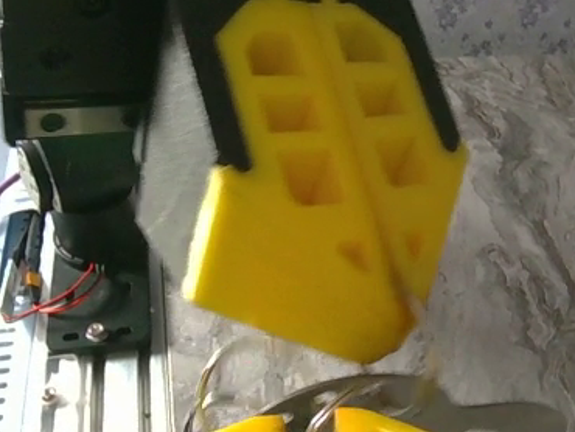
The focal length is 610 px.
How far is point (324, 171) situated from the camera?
0.104 m

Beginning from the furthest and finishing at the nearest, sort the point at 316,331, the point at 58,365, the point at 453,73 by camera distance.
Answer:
the point at 453,73 > the point at 58,365 > the point at 316,331

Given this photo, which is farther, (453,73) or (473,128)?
(453,73)

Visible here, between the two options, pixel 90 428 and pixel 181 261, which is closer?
pixel 181 261

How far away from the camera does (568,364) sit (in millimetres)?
436

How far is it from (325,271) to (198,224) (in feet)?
0.078

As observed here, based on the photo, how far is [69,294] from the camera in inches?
17.23

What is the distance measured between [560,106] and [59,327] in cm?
56.3

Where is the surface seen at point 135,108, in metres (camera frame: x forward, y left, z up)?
(0.147, 0.037, 0.026)

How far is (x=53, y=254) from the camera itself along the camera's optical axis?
18.89 inches

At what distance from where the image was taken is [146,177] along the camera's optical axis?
0.432 feet

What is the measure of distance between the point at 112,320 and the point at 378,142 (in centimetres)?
36.4

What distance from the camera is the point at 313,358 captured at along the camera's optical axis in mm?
427

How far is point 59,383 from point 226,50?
36.1cm

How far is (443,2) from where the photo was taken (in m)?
0.741

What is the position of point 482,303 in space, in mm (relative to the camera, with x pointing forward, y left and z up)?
(471, -153, -69)

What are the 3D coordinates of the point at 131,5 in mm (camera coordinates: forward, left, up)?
(123, 32, 43)

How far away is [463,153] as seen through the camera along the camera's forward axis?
0.373 feet

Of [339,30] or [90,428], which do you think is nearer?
[339,30]

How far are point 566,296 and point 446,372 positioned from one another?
13.3 centimetres

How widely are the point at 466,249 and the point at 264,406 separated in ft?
0.729

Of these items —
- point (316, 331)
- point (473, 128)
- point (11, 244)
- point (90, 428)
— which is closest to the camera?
point (316, 331)

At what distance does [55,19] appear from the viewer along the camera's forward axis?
119 millimetres
